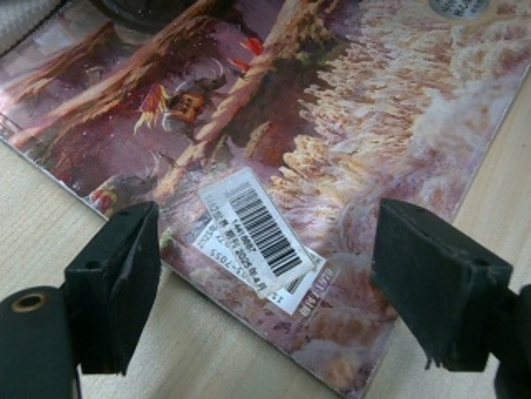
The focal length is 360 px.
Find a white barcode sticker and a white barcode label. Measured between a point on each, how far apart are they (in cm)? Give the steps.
White barcode sticker: at (264, 245), depth: about 11.0 cm
White barcode label: at (286, 298), depth: about 10.4 cm
Difference across the image: about 1.6 cm
Depth difference = 11.0 - 10.4 = 0.6 cm
Straight-line distance = sqrt(difference across the image^2 + depth difference^2) = sqrt(1.6^2 + 0.6^2) = 1.7 cm
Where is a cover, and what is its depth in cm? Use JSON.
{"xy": [311, 107], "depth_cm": 13.3}
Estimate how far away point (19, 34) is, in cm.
15.4
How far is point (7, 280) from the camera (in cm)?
11.5
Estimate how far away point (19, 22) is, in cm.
15.6
